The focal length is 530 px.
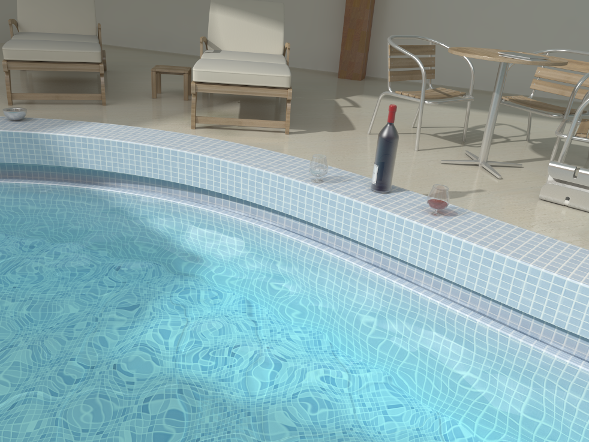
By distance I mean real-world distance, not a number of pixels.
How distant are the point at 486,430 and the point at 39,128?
2.99 m

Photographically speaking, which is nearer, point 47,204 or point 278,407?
point 278,407

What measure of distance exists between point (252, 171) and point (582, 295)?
1705mm

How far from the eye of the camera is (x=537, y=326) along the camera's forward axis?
2.21m

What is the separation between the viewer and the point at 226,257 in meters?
2.65

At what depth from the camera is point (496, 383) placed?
192 cm

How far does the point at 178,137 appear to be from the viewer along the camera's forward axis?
335 centimetres

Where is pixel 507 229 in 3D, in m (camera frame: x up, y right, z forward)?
(-0.04, 0.95, 2.38)

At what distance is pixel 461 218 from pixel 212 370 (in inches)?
52.2

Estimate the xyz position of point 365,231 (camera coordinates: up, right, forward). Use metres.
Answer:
(-0.05, 0.34, 2.58)

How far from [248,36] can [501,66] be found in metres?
2.49

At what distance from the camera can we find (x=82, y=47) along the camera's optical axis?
428cm

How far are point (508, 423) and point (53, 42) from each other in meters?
4.27

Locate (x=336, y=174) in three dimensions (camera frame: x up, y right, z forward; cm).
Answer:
(25, 23, 291)

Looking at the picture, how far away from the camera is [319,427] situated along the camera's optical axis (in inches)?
65.5

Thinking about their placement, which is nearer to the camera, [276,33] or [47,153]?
[47,153]

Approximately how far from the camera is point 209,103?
15.6ft

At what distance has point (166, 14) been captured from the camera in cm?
748

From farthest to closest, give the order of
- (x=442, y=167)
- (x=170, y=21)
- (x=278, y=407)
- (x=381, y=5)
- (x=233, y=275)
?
1. (x=170, y=21)
2. (x=381, y=5)
3. (x=442, y=167)
4. (x=233, y=275)
5. (x=278, y=407)

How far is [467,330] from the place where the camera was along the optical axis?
222 centimetres

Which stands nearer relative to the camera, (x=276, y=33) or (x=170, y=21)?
(x=276, y=33)

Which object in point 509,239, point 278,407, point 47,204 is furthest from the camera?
point 47,204

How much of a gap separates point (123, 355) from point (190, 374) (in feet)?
0.87
